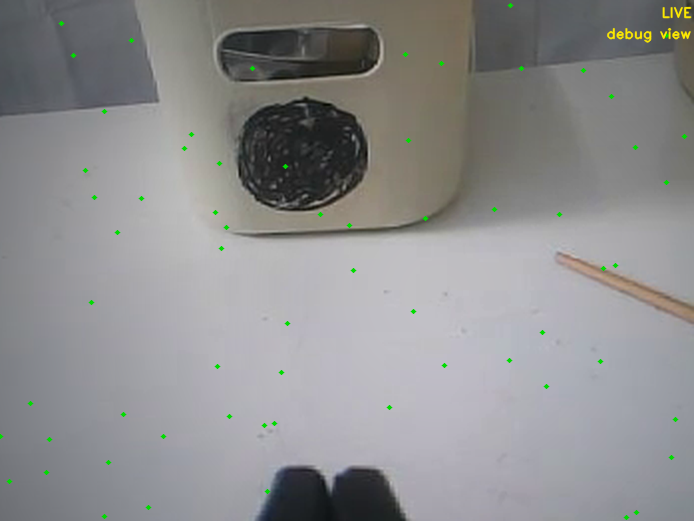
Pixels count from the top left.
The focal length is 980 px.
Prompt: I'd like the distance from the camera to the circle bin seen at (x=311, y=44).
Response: 47.0 centimeters

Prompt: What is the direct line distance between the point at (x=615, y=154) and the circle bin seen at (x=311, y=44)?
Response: 21.5 centimeters

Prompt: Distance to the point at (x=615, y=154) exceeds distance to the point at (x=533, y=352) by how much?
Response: 16.1 centimeters

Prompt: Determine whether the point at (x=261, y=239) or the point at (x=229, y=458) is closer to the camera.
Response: the point at (x=229, y=458)

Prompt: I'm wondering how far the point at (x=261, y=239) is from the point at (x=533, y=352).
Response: 17.4 centimeters

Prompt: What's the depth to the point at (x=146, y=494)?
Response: 36.7 centimeters

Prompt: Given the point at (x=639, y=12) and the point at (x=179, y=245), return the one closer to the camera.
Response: the point at (x=179, y=245)

